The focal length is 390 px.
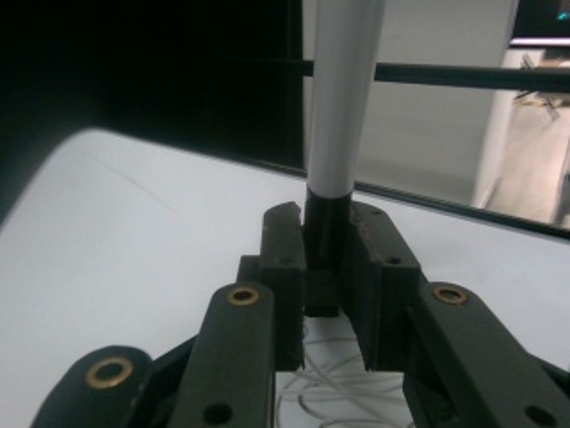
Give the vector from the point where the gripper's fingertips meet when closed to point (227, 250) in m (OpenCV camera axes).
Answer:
(-0.030, 0.007, 0.027)

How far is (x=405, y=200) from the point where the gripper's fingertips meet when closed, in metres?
0.03

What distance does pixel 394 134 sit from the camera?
1.39 meters

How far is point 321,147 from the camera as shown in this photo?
0.08 m

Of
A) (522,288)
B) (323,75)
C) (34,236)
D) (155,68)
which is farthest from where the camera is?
(155,68)

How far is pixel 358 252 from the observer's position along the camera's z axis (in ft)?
0.27

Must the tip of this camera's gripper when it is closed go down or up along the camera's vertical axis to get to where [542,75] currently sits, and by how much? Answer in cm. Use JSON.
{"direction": "up", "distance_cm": 25.7}

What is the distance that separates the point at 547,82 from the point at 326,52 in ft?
2.64

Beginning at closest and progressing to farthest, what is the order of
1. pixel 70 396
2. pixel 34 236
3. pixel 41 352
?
pixel 70 396, pixel 41 352, pixel 34 236

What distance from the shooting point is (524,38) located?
1138 mm

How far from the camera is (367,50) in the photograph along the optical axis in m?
0.07

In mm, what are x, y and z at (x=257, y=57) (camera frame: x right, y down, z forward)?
(-76, -432, 1071)

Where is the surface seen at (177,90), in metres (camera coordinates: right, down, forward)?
(-0.303, -0.350, 1.093)

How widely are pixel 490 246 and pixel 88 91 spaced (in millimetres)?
965

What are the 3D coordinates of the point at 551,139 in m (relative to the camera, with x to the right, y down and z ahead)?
(1.691, -0.470, 2.425)

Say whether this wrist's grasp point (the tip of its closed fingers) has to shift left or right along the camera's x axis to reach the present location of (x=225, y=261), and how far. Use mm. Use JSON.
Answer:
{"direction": "left", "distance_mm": 31}

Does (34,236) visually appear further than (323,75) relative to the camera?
Yes

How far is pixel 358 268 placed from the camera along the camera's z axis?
0.271ft

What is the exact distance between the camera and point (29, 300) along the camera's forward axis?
0.560ft

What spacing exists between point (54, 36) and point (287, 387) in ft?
3.05

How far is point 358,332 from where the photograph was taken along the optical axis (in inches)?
3.22

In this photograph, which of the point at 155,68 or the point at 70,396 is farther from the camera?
the point at 155,68

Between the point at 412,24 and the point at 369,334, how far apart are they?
53.62 inches

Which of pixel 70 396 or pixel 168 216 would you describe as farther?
pixel 168 216

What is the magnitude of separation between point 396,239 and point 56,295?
0.15 m

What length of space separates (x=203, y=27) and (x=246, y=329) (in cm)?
114.8

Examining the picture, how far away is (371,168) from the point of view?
1.50m
